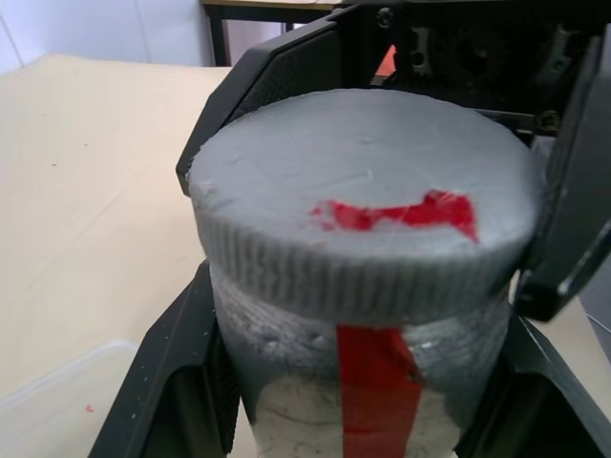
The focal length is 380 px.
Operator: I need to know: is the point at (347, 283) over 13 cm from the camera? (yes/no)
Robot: no
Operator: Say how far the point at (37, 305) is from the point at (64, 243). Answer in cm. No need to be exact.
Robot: 7 cm
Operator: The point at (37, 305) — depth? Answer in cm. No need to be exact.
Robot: 25 cm
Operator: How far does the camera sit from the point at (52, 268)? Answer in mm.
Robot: 281 mm
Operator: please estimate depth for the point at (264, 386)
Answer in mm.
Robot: 61 mm
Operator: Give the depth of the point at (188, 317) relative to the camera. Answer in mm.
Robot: 67 mm
